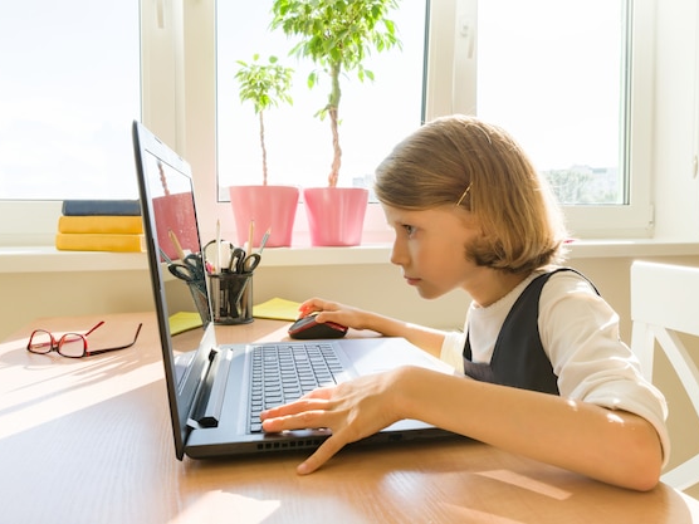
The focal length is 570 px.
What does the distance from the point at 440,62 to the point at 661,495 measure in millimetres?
1436

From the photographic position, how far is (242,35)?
5.11 ft

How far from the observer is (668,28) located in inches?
70.6

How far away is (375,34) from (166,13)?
1.83 feet

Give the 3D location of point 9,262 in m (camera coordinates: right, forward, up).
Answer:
(-0.71, 1.20, 0.00)

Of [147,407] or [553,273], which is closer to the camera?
[147,407]

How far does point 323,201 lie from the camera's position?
4.59 ft

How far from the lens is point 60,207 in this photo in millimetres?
1459

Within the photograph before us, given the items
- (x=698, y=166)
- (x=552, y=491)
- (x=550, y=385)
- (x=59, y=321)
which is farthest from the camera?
(x=698, y=166)

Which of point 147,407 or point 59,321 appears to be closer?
point 147,407

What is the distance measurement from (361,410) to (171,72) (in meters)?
1.28

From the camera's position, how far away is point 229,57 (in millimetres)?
1553

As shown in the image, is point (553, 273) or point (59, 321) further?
point (59, 321)

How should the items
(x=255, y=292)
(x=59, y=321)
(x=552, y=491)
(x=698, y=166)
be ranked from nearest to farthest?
(x=552, y=491)
(x=59, y=321)
(x=255, y=292)
(x=698, y=166)

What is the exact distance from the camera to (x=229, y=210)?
155 cm

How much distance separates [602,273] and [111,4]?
1517 mm

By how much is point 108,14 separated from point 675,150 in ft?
5.55

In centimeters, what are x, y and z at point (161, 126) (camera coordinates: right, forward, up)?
(-49, 150, 36)

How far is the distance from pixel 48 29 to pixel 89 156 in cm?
33

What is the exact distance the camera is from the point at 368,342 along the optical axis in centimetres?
95

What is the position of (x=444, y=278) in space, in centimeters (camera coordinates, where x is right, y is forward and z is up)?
(14, 86, -2)

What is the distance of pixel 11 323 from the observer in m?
1.26

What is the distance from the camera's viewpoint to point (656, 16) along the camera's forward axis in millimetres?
1845
